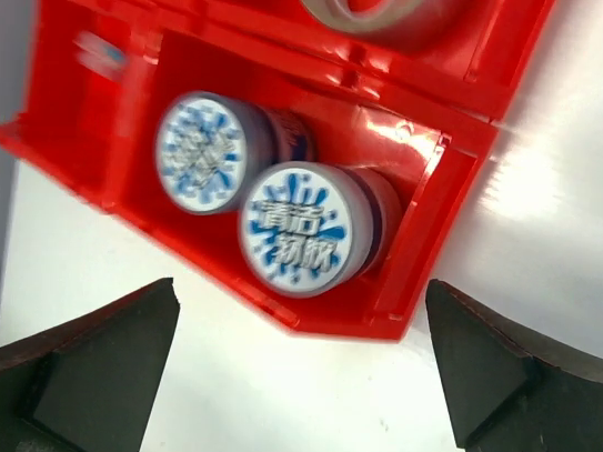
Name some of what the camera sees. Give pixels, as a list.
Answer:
- red bin block [419, 293]

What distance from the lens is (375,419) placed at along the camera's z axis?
0.272m

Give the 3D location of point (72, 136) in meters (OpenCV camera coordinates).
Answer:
(-0.185, -0.073, 0.359)

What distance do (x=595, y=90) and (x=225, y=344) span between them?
28.1 centimetres

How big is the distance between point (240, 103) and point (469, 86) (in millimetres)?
112

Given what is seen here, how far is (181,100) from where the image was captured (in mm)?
233

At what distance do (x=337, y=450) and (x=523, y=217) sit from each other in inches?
7.61

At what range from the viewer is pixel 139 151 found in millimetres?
250

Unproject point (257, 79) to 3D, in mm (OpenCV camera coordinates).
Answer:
(-28, -93, 279)

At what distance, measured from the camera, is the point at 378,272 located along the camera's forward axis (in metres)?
0.223

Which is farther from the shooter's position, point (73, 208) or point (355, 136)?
point (73, 208)

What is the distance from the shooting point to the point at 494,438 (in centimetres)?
9.0

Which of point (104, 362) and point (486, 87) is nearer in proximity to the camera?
point (104, 362)

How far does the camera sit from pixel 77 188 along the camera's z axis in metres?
0.276

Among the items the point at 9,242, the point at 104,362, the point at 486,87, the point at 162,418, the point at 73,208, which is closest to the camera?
the point at 104,362

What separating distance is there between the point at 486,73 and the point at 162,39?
160 millimetres

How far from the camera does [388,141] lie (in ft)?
0.816

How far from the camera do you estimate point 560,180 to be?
0.686 ft
